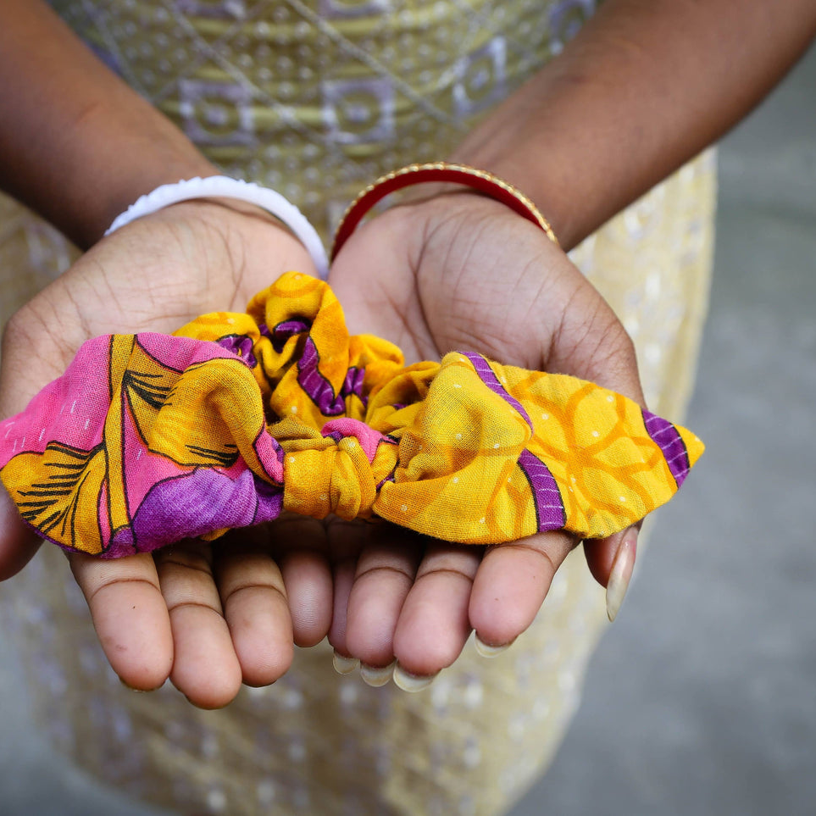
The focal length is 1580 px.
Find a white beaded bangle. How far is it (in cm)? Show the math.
Position in the image: (230, 192)
Edge pixels: (132, 202), (313, 227)
Size in pixels = √((313 − 132)² + (227 − 202)²) = 183 px
Real size ≈ 6.3 cm
Depth = focal length × real size ÷ size in pixels = 1580 × 6.3 ÷ 183 = 54.4 cm
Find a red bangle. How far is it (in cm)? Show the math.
Position in the image: (436, 174)
Edge pixels: (350, 203), (526, 197)
Size in pixels = √((526 − 350)² + (203 − 197)²) = 176 px
Real size ≈ 6.0 cm
Depth = focal length × real size ÷ size in pixels = 1580 × 6.0 ÷ 176 = 53.9 cm
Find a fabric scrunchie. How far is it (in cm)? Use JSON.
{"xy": [321, 435], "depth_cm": 48.0}
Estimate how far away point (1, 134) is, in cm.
54.9
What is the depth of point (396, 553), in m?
0.46
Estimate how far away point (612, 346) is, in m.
0.49
